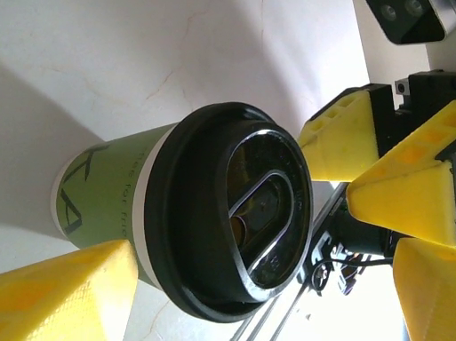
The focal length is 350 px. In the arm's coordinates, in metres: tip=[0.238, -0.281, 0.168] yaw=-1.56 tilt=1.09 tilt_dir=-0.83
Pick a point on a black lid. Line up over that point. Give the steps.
Black lid: at (228, 198)
Spot straight below the gripper: (159, 244)
Gap right in the picture ~ 0.018 m
Gap up in the picture ~ 0.015 m
Picture right, in the arm's axes = (cos(yaw), sin(yaw)) = (cos(-1.56), sin(-1.56)) = (0.011, -1.000)
Picture up, in the arm's axes = (-sin(yaw), cos(yaw)) = (1.000, 0.011)
Move = gap right * picture right + gap up * picture up = 0.018 * (0.011, -1.000) + 0.015 * (1.000, 0.011) = (0.015, -0.018) m
Target = tip + move = (0.238, -0.281) + (0.015, -0.018) = (0.253, -0.299) m
Distance to move = sqrt(0.015**2 + (-0.018)**2) = 0.023 m
Lined up to begin with (within 0.02 m)? 0.023 >= 0.02, so no
